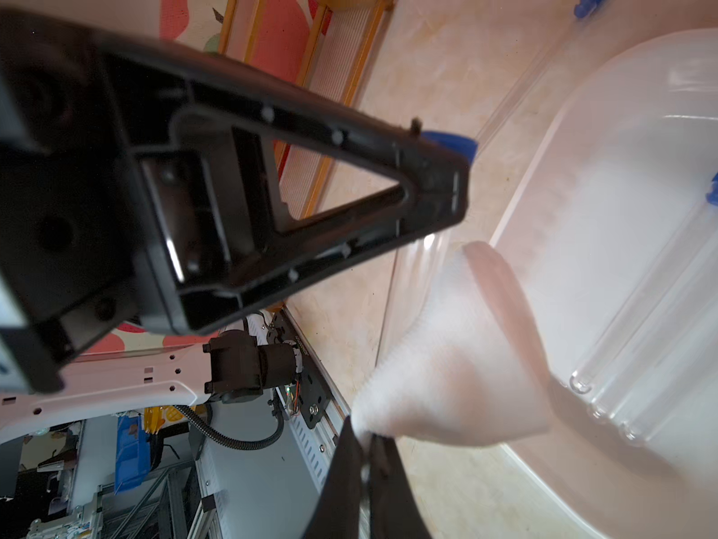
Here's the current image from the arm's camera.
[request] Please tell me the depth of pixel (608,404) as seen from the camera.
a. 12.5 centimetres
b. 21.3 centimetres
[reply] b
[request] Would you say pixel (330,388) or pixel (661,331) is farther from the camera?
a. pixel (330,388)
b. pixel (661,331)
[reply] a
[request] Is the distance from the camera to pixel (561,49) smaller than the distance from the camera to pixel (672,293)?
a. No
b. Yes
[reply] a
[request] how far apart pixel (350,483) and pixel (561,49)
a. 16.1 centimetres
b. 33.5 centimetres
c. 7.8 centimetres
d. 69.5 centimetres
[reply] b
